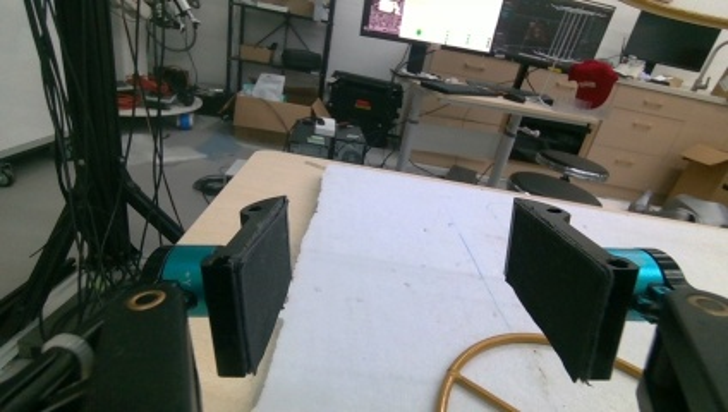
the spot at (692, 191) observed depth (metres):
2.6
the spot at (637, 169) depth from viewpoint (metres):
2.8
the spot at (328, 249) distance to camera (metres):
0.3
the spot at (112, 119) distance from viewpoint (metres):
0.9
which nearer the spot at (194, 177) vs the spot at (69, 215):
spot at (69, 215)
